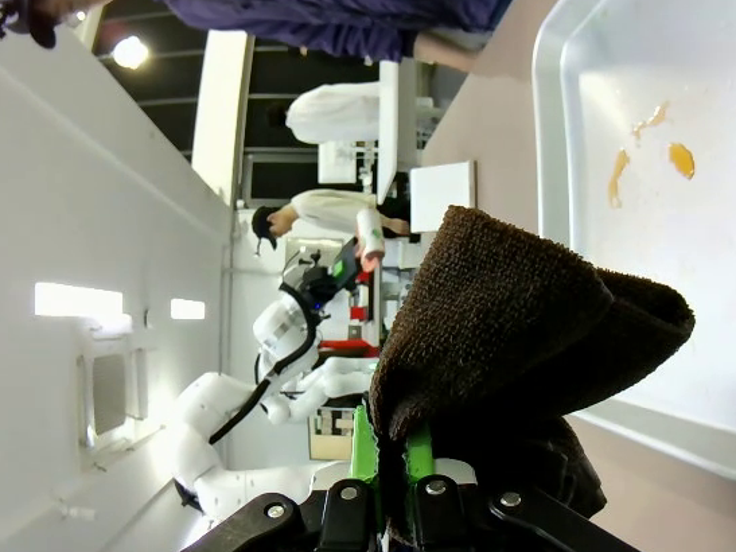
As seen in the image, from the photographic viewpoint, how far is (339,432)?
3237 millimetres

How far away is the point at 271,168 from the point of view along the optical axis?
5985mm

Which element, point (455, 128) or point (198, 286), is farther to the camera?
point (198, 286)

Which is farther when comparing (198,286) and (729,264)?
(198,286)

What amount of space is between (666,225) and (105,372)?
10.455 feet

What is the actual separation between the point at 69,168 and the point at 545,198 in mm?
2742

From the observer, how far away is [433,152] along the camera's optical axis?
1070mm

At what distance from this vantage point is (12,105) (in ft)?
5.874

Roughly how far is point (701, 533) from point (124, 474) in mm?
3449

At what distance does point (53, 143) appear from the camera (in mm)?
2188

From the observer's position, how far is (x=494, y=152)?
663mm

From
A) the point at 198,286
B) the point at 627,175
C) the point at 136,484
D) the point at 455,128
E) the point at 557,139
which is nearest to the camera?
the point at 627,175

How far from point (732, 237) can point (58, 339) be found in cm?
281.4

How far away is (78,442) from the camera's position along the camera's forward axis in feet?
7.816

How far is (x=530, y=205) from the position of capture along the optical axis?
53.2 cm

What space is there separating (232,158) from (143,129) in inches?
84.27

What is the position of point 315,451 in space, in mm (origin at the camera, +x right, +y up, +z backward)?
(-367, -1217, -3264)

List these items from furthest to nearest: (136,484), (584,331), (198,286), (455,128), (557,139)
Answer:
(198,286), (136,484), (455,128), (557,139), (584,331)

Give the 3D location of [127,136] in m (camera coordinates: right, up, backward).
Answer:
(-1.690, 0.983, -3.086)

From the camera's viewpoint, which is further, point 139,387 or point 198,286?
point 198,286

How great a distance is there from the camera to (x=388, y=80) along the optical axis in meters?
2.117

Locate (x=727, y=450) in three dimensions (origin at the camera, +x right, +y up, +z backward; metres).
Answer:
(0.190, -0.091, -0.200)

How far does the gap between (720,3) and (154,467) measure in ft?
13.233
